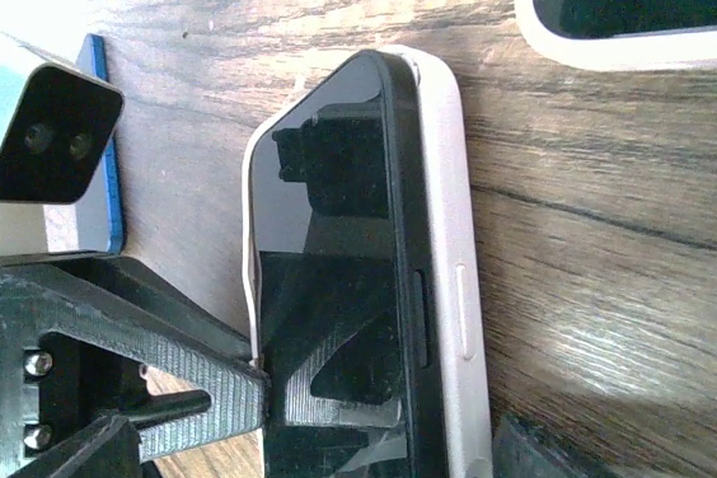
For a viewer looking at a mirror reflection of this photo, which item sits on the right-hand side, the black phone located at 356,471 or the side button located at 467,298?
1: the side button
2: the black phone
2: the black phone
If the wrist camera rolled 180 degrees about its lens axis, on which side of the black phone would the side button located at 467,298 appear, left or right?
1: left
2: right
1: left
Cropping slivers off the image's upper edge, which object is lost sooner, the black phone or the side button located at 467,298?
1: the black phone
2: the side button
2: the side button
